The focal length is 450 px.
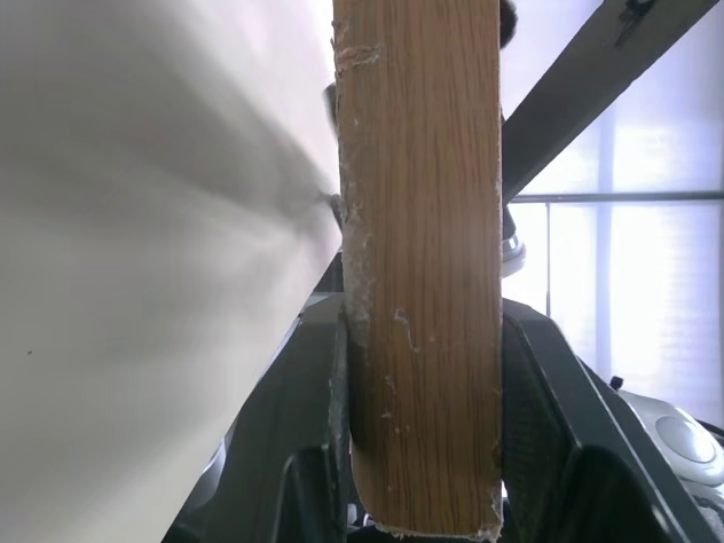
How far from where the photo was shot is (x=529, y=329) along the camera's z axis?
0.239 ft

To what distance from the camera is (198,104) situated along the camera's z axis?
0.16m

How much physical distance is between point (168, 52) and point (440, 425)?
0.448 feet

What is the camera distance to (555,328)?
2.90 inches

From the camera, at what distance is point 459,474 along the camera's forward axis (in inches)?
2.93

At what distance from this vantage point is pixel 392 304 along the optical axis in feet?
0.24

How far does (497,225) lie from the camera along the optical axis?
0.07 m

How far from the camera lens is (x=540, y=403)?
2.38 inches

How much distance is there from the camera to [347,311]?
0.08 metres

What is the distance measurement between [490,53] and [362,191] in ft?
0.10

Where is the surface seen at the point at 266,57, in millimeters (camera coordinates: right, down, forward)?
(-43, -96, 202)

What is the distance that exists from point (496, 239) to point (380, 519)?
0.05 meters

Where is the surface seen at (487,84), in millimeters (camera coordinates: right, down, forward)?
(20, -30, 72)

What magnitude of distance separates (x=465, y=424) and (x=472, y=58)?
0.06 metres

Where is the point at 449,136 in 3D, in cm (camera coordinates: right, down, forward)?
(1.4, -2.1, 7.2)

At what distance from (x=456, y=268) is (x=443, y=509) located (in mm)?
41

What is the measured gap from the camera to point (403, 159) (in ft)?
0.24
